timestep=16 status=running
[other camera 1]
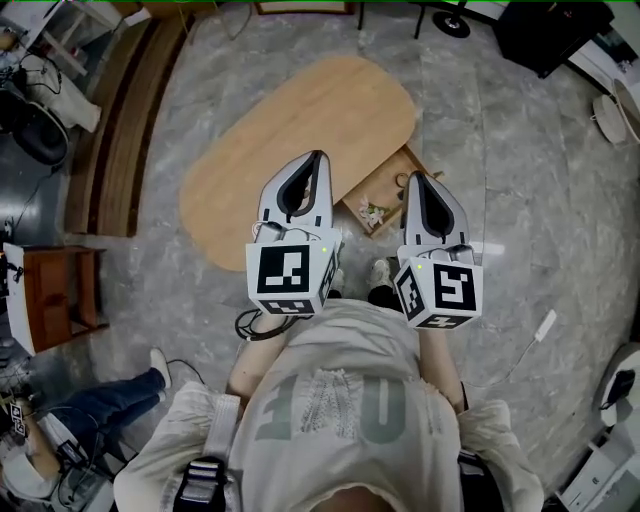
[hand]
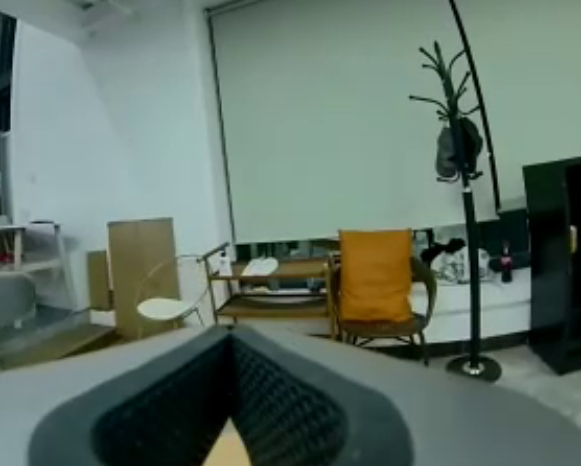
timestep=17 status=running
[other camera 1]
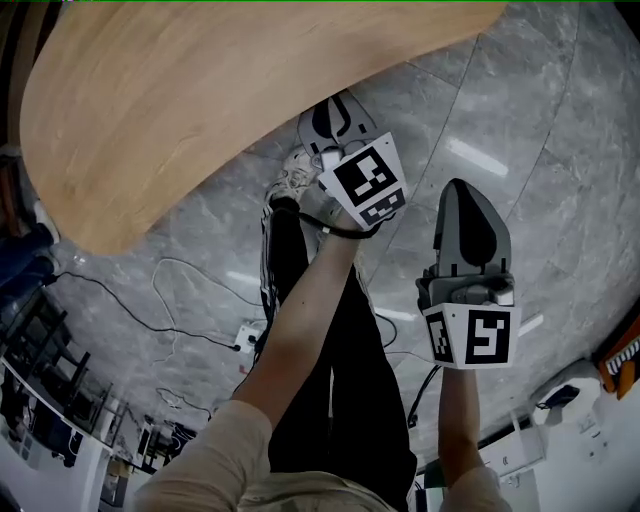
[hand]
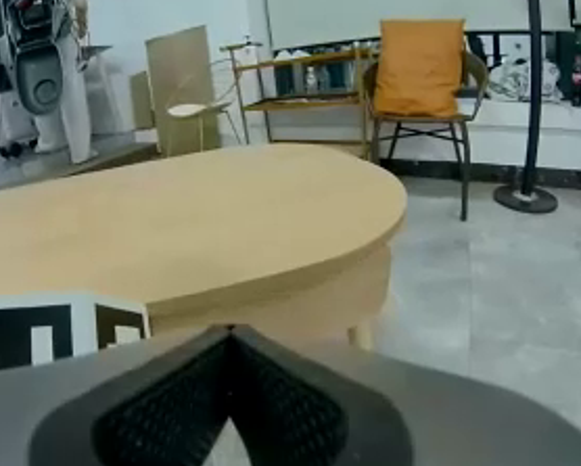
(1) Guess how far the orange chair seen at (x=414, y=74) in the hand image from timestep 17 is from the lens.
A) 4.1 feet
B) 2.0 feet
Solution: A
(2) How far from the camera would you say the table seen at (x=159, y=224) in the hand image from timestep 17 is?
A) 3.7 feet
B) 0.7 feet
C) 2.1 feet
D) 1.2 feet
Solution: D
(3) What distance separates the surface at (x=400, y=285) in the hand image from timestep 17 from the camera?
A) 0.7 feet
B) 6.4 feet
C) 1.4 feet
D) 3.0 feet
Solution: D
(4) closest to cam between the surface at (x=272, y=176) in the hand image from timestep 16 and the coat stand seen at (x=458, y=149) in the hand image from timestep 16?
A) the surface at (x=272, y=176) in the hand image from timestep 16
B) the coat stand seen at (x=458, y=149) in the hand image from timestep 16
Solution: B
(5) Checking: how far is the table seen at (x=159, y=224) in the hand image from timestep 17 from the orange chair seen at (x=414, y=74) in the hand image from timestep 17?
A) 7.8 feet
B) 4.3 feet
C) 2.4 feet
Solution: B
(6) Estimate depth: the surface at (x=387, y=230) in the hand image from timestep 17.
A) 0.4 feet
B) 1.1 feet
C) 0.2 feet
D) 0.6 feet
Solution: B
